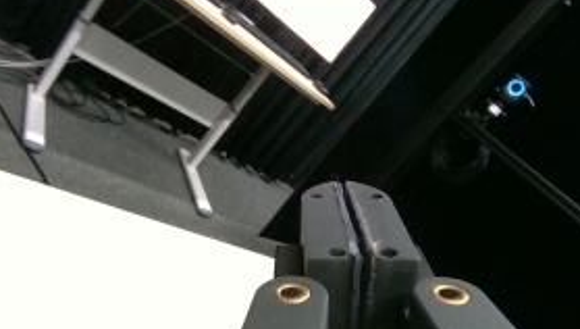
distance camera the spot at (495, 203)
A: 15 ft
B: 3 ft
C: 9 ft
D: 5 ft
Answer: D
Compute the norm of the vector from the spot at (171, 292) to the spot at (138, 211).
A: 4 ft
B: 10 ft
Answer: A
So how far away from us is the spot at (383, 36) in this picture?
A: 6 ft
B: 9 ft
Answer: B
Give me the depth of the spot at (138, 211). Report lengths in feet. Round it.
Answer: 6 ft
